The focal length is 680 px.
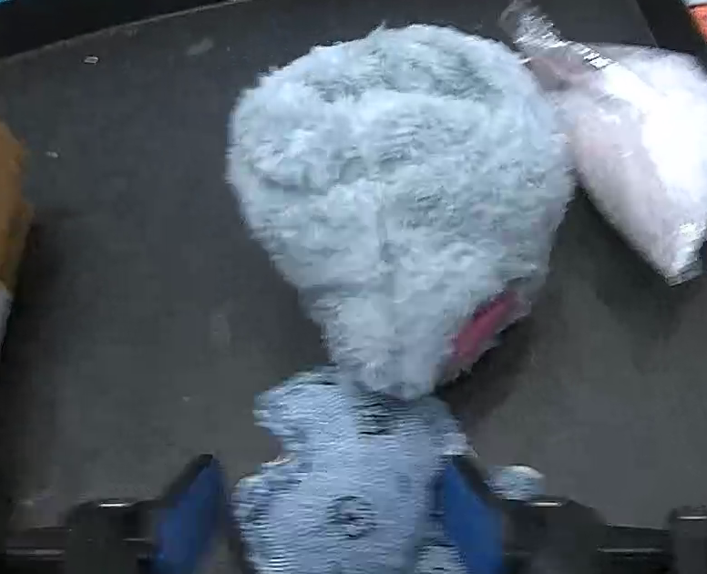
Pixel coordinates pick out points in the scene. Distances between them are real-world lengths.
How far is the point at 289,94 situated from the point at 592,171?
79mm

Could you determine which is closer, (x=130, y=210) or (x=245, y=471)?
(x=245, y=471)

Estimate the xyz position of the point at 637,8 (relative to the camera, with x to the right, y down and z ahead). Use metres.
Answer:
(0.108, -0.106, 0.227)

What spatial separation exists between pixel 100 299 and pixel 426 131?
11.5 cm

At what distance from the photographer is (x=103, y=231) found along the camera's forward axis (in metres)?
0.207

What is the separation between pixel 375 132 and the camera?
12.8 cm

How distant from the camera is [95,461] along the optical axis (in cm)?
16.2

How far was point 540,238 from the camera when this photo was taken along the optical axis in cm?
13.2

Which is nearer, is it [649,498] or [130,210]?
[649,498]

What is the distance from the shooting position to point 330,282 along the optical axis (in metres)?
0.129

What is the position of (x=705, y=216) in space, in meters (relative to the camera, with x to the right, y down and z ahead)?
(0.080, -0.017, 0.140)

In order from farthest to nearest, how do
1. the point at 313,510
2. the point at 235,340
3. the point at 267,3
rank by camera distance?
the point at 267,3 > the point at 235,340 > the point at 313,510

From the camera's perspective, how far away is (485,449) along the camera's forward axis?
150 millimetres

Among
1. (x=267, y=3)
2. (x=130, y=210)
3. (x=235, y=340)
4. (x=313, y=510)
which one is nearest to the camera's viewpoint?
(x=313, y=510)

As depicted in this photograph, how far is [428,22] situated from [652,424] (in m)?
0.165

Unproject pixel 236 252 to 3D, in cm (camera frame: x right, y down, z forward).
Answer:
(-3.3, -1.0, 19.3)

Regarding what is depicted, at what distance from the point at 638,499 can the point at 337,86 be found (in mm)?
111

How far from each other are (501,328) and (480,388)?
0.072 ft

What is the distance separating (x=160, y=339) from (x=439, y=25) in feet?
0.493

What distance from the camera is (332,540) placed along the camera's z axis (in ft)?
0.396

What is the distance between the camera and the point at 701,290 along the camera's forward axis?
0.164 m

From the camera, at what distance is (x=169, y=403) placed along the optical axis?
168 millimetres

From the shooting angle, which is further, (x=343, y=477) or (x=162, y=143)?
(x=162, y=143)
